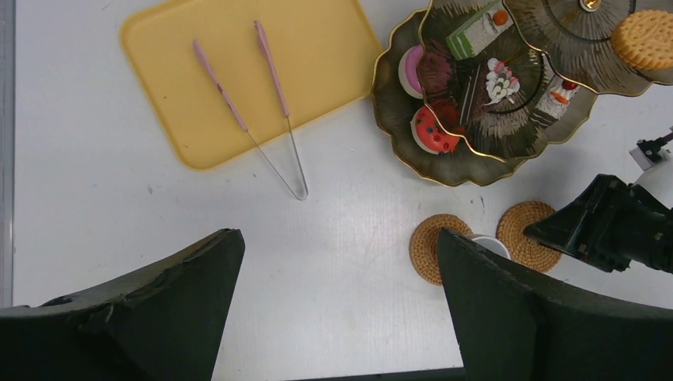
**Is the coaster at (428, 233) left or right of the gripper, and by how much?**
right 4.8 in

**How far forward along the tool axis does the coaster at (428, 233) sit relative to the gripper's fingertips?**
roughly 7.2 in

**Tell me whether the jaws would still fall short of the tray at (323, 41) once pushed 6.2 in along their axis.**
yes

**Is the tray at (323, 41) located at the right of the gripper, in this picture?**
no

